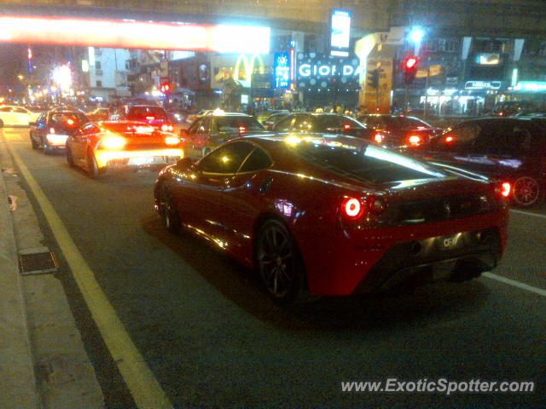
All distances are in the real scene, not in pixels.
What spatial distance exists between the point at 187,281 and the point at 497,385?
3090mm

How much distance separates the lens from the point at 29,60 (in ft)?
240

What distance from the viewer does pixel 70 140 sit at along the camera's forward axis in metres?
14.4

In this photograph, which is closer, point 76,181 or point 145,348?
point 145,348

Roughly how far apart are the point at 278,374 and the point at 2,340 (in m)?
2.02

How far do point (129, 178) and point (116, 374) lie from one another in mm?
9402

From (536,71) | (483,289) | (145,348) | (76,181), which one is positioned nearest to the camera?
(145,348)

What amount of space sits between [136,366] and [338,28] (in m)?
21.7

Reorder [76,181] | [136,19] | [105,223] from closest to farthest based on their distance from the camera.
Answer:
[105,223] → [76,181] → [136,19]

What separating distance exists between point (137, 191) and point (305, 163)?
6.67 m

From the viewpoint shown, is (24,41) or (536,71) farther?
(536,71)

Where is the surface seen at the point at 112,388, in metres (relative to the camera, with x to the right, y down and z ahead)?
(-1.02, 1.17, 3.40)

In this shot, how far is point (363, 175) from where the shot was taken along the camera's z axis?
4469 millimetres

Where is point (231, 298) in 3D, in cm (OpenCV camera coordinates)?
(-38, 87, 493)

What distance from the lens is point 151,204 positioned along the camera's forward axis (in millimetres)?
9328

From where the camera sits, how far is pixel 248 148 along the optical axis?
5633mm

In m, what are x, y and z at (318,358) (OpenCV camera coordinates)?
(0.32, 1.08, 3.75)

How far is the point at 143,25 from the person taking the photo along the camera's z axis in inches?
1152

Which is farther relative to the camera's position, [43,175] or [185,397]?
[43,175]

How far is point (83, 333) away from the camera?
4203 mm

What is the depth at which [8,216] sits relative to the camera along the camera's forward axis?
798 cm

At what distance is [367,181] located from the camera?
4309 mm

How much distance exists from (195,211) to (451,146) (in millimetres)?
5472
